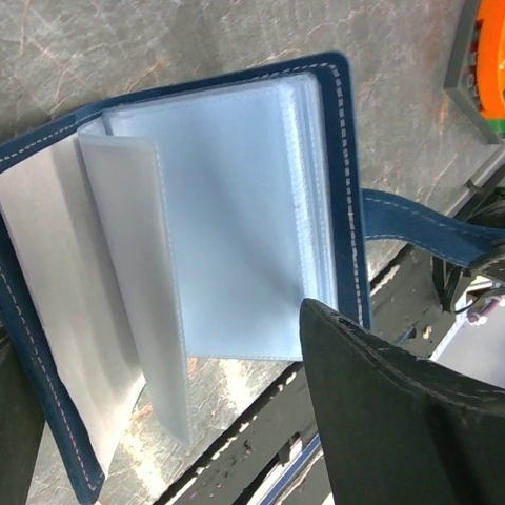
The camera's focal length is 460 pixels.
<question>Which way should the gripper drift, left or right, to steer clear of the wallet?</question>
<answer>right</answer>
<question>To shove the wallet toward the middle of the image, which side of it do you press on, left or right?</question>
<answer>left</answer>
